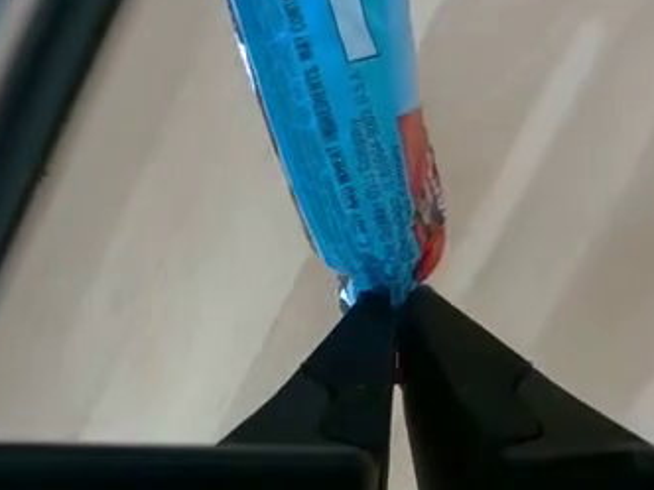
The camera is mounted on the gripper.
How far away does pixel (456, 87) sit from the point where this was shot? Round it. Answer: 0.23m
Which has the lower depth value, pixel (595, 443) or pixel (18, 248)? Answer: pixel (595, 443)
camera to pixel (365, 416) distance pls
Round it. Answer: 0.07m
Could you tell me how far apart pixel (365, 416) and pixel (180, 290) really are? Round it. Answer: 0.19m
